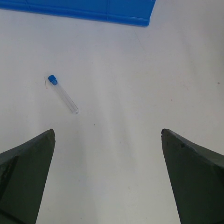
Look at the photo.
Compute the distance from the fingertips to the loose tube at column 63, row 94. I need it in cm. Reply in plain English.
The distance separating the loose tube at column 63, row 94 from the fingertips is 21.7 centimeters.
